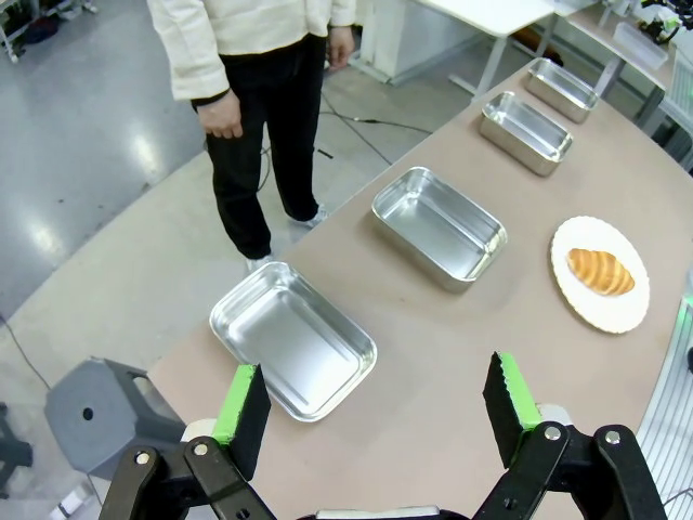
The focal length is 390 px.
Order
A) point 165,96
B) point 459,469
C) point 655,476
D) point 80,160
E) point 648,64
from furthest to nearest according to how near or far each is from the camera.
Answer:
point 165,96, point 80,160, point 648,64, point 655,476, point 459,469

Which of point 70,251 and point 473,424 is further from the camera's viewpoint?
point 70,251

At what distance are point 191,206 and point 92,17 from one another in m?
2.824

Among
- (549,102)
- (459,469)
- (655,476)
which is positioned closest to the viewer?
(459,469)

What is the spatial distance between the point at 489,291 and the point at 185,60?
65.7cm

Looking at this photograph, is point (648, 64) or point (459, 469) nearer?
point (459, 469)

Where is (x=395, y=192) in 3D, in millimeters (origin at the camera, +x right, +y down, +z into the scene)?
(75, -112, 586)

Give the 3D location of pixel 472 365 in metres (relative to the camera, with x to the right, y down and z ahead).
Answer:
(0.170, 0.134, 0.500)

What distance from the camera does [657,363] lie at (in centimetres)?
51.4

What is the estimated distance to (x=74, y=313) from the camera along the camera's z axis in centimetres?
140.4

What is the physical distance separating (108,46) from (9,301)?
213.4cm

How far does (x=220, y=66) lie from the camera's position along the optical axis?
654 mm

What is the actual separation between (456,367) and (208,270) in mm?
1278

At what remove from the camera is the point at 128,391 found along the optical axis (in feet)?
2.870

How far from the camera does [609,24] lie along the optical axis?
1.246 metres

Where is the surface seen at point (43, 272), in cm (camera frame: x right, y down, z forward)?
(-143.9, 3.1, 147.4)

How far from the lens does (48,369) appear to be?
127.6 cm

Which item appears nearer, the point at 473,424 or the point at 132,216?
the point at 473,424

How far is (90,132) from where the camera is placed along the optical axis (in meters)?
1.889

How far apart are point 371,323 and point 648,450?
672 mm

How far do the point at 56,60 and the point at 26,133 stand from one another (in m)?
0.933

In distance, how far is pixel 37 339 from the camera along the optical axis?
1.326 m

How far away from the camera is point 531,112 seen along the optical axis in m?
0.713
